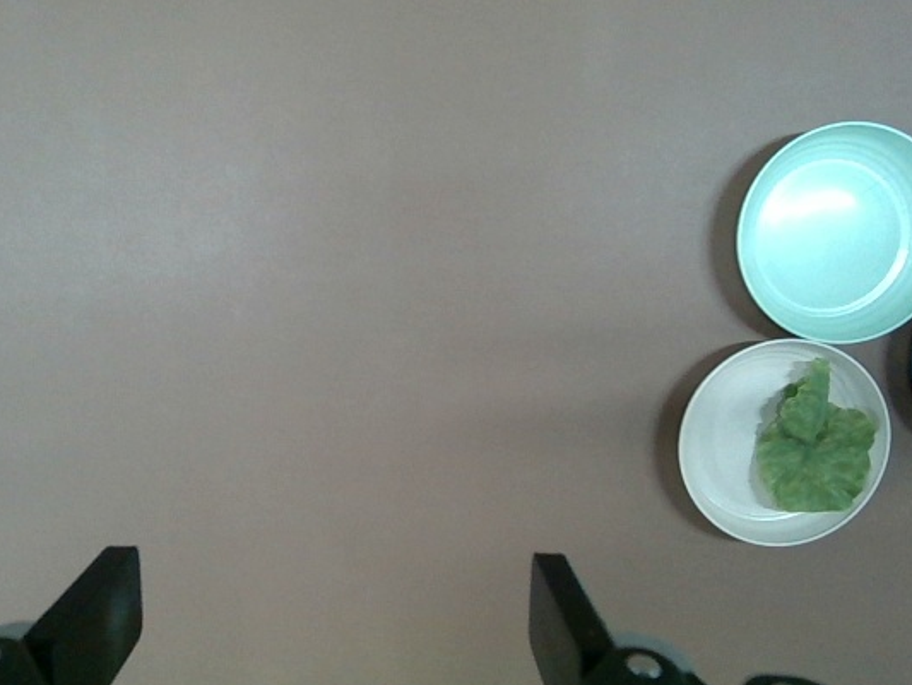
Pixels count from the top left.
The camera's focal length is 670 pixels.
With the gripper opened to 20 cm, will the lettuce @ column 815, row 446 fit between the fingers?
A. No B. Yes
B

Please tell me the depth of the lettuce @ column 815, row 446 as seen from the camera.
A. 93 cm B. 138 cm C. 62 cm D. 205 cm
C

